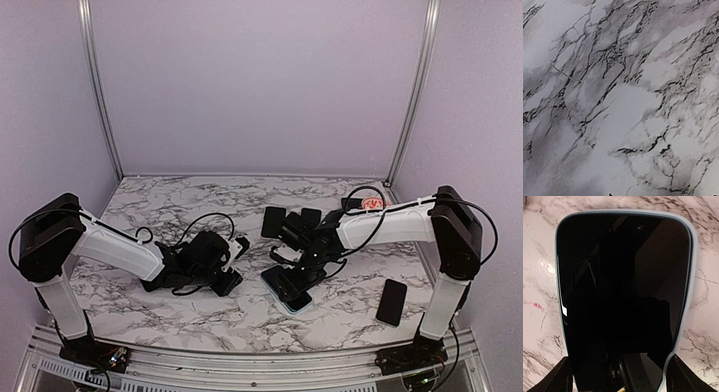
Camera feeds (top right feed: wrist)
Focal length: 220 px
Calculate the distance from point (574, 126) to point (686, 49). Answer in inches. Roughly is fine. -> 3 inches.
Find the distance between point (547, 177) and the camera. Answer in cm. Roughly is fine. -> 13 centimetres.
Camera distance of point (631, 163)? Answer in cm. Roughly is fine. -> 12 centimetres.
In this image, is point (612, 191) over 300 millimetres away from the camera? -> No.
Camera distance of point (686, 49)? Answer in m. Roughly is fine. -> 0.13 metres.
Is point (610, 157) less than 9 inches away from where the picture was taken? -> Yes.
